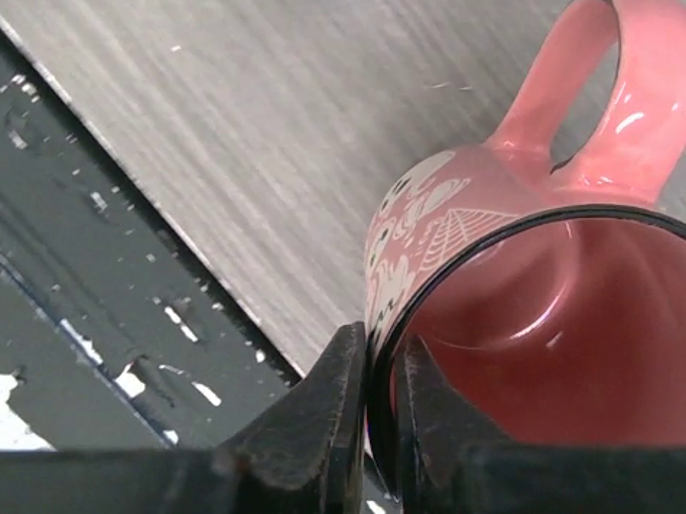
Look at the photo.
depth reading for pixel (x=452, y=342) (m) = 0.199
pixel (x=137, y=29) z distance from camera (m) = 0.243
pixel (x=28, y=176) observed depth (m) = 0.260
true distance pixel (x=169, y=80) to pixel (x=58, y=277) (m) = 0.095
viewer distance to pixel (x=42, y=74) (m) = 0.251
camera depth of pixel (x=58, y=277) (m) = 0.268
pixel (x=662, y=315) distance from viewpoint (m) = 0.148
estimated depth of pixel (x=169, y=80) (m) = 0.246
